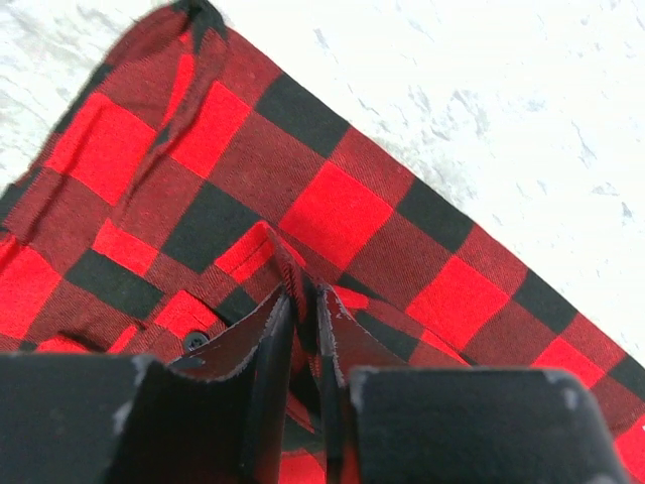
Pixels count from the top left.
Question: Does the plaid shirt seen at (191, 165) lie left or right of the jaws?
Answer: Left.

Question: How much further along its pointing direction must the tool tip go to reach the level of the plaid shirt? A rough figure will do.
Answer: Around 6 cm.

